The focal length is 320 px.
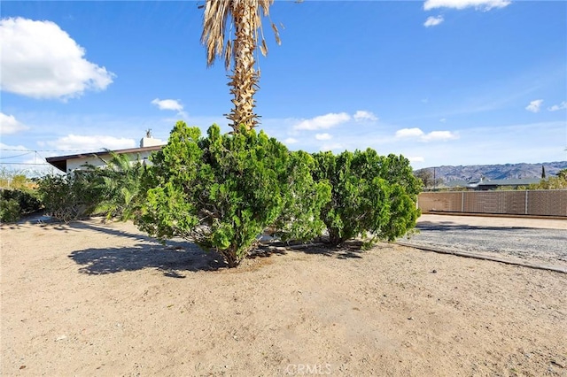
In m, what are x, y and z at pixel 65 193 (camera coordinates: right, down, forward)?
(-8.81, 0.20, 12.82)

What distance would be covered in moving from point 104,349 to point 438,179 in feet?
206

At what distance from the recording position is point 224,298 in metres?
4.23

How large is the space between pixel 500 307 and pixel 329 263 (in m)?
2.80

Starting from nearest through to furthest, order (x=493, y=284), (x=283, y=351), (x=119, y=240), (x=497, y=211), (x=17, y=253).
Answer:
(x=283, y=351), (x=493, y=284), (x=17, y=253), (x=119, y=240), (x=497, y=211)

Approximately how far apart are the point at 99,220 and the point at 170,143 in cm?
1058

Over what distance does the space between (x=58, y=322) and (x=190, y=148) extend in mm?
2796

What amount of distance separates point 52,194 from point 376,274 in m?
13.2

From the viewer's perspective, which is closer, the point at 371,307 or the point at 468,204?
the point at 371,307

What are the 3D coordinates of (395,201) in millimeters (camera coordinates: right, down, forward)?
(2251, 258, 6387)

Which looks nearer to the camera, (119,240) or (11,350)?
(11,350)

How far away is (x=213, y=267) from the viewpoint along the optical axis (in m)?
5.78

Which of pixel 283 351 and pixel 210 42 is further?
pixel 210 42

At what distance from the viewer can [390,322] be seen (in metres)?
3.44

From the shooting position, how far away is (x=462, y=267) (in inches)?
220

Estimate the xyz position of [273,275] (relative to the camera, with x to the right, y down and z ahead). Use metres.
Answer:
(-0.17, 1.42, 5.16)

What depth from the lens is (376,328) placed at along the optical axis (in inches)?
130

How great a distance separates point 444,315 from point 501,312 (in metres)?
0.68

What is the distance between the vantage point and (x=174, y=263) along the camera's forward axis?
625 centimetres

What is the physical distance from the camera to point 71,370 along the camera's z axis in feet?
9.02

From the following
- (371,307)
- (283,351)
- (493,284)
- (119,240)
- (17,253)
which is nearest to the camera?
(283,351)

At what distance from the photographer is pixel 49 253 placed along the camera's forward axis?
7.44 metres

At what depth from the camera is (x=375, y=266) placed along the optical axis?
18.8ft
